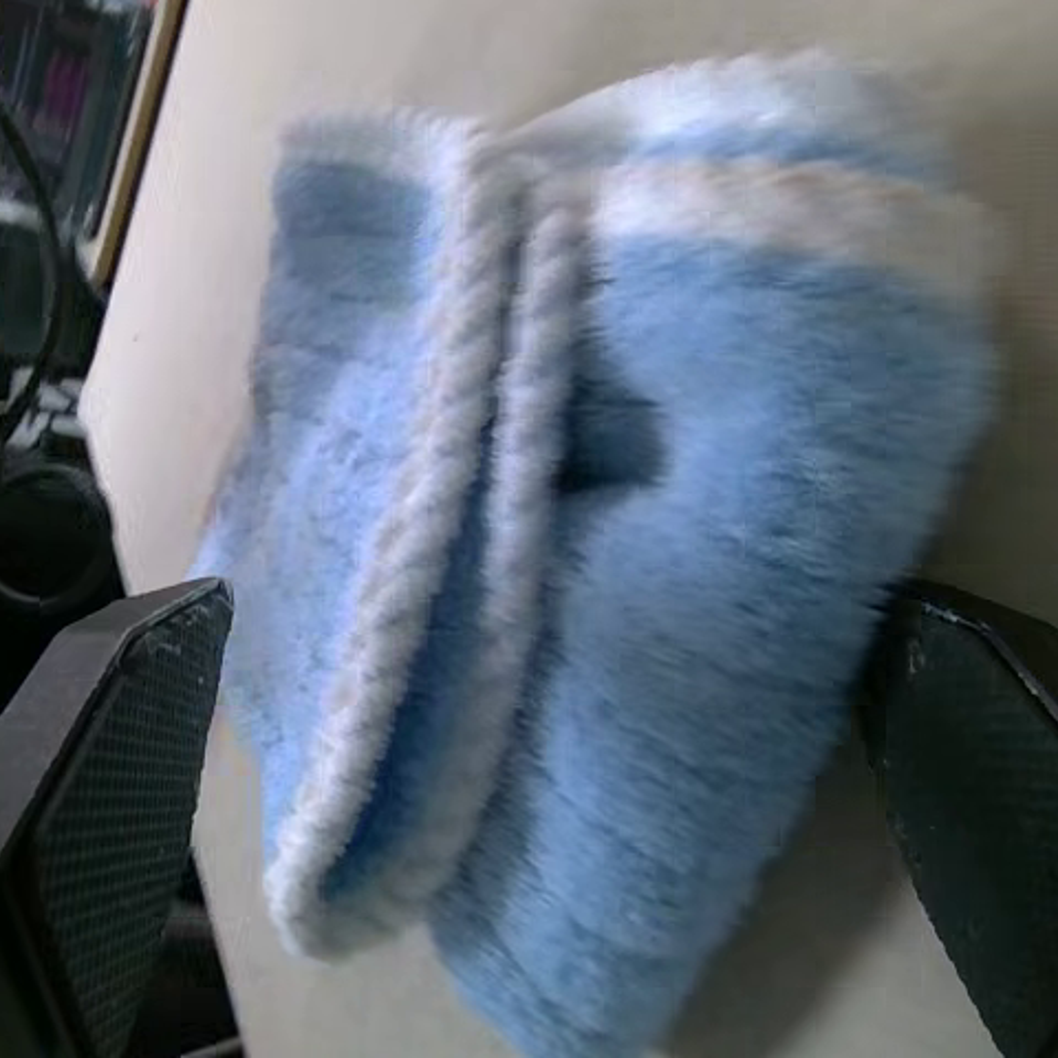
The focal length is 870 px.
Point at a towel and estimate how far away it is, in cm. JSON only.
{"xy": [622, 375], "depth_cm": 8.8}
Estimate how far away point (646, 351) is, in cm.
8.6
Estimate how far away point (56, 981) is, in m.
0.060
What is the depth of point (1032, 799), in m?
0.066
